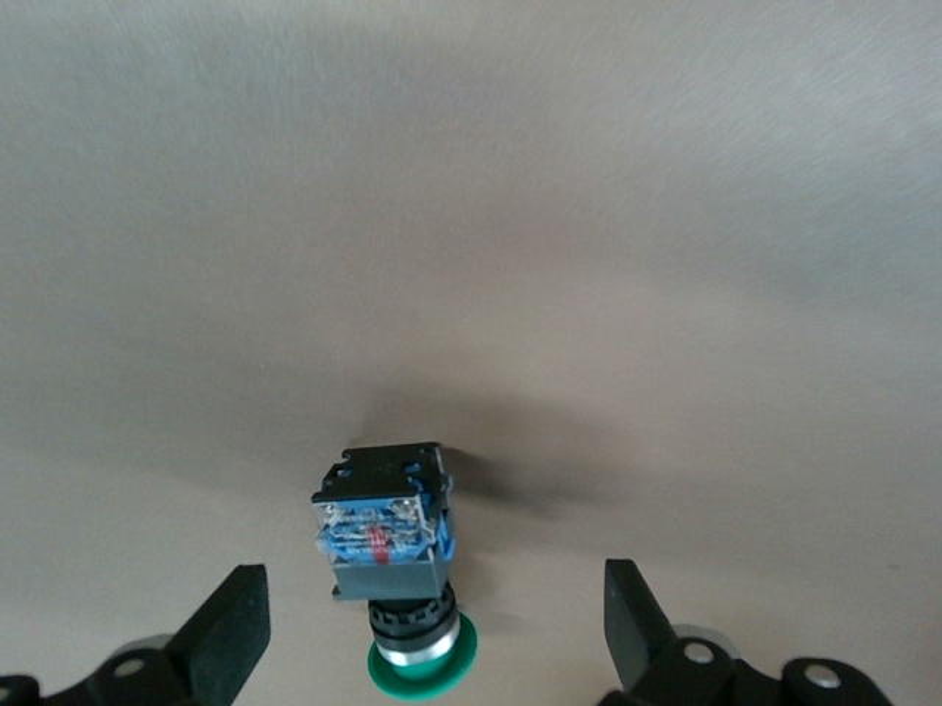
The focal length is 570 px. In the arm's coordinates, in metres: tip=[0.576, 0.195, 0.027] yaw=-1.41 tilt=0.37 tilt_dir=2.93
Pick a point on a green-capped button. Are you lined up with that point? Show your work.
Green-capped button: at (390, 567)
Where the gripper would land: (446, 546)
Gap right in the image ≈ -0.016 m
Gap up in the image ≈ -0.004 m
Image right, in the arm's axes = (cos(yaw), sin(yaw)) = (cos(-1.41), sin(-1.41)) = (0.160, -0.987)
Image up, in the arm's axes = (-sin(yaw), cos(yaw)) = (0.987, 0.160)
Move = gap right × image right + gap up × image up = -0.016 × (0.160, -0.987) + (-0.004) × (0.987, 0.160) = (-0.007, 0.015) m
New position = tip + move = (0.576, 0.195) + (-0.007, 0.015) = (0.569, 0.210) m
Distance to move = √((-0.007)² + 0.015²) = 0.017 m
Lined up (within 0.02 m)? 0.017 < 0.02, so yes
